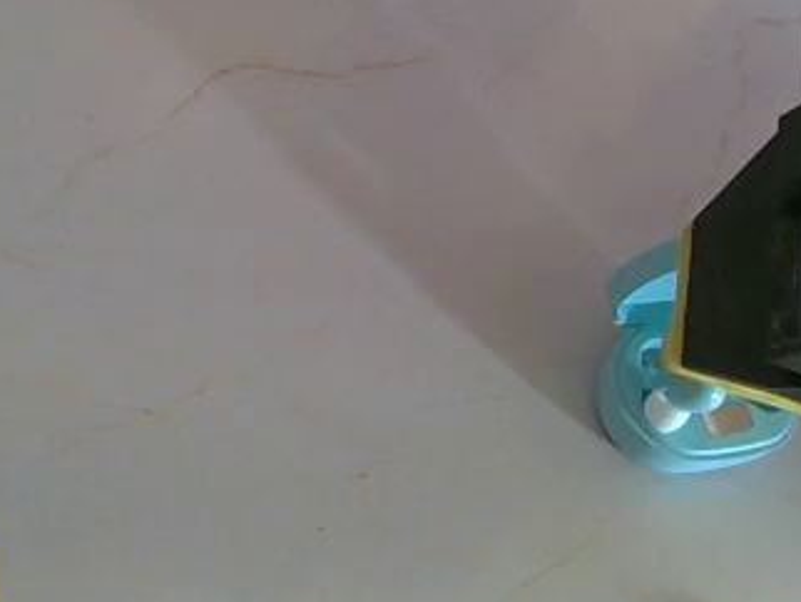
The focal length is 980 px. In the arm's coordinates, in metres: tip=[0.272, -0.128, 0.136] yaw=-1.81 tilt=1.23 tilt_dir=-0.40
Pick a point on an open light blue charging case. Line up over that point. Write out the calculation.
Open light blue charging case: pixel (690, 434)
Going straight down, the gripper lands: below the image
Gap right in the image ≈ 0.107 m
Gap up in the image ≈ 0.087 m
Image right, in the arm's axes = (cos(yaw), sin(yaw)) = (cos(-1.81), sin(-1.81)) = (-0.237, -0.972)
Image up, in the arm's axes = (-sin(yaw), cos(yaw)) = (0.972, -0.237)
Move = gap right · image right + gap up · image up = 0.107 · (-0.237, -0.972) + 0.087 · (0.972, -0.237) = (0.059, -0.125) m
New position = tip + move = (0.272, -0.128) + (0.059, -0.125) = (0.331, -0.253) m
Length of the move = √(0.059² + (-0.125)²) = 0.138 m
Already lined up (within 0.02 m)? 0.138 ≥ 0.02, so no
